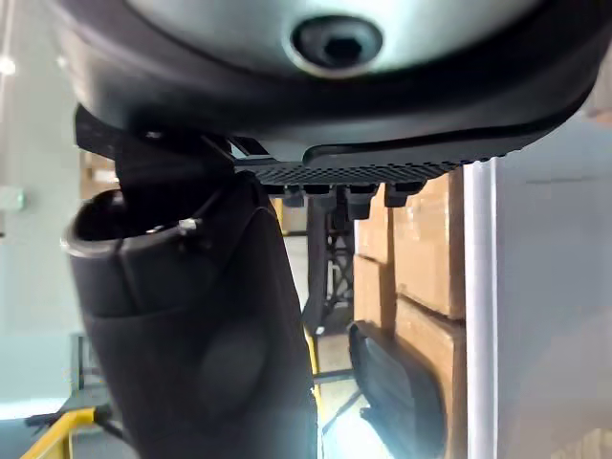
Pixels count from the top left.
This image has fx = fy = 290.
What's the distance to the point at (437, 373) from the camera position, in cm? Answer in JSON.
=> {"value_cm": 37.1}
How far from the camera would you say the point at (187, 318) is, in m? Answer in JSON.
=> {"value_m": 0.050}
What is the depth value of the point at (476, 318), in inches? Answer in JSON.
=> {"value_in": 12.8}
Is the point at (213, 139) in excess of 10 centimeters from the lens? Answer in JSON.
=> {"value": false}
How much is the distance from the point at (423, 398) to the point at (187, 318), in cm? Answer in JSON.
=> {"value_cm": 42.2}
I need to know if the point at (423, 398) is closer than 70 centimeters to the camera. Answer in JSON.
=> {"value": true}
